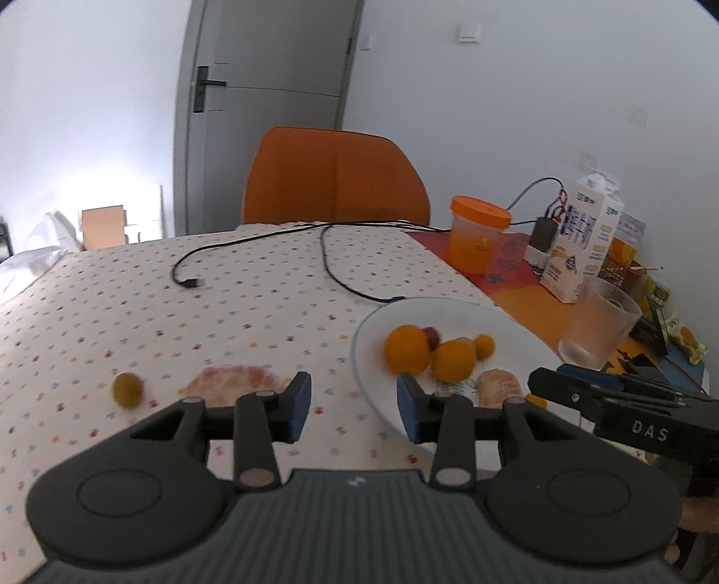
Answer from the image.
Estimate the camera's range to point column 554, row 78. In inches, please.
25.8 in
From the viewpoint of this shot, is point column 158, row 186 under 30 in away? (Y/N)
N
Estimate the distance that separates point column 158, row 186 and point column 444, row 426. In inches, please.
66.8 in
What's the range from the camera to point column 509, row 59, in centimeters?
75.3 cm
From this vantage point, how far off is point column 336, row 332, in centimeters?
32.9 cm
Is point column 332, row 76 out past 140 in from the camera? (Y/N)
N
